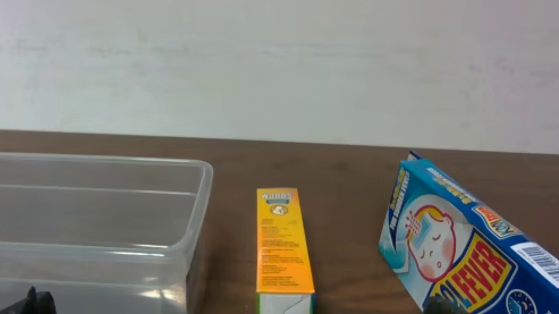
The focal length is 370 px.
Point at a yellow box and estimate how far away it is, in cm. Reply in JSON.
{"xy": [284, 280], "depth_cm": 26.2}
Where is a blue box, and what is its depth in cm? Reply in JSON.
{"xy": [463, 257], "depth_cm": 26.1}
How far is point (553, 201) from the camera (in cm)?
46.3
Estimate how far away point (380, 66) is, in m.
0.526
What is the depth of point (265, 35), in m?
0.522
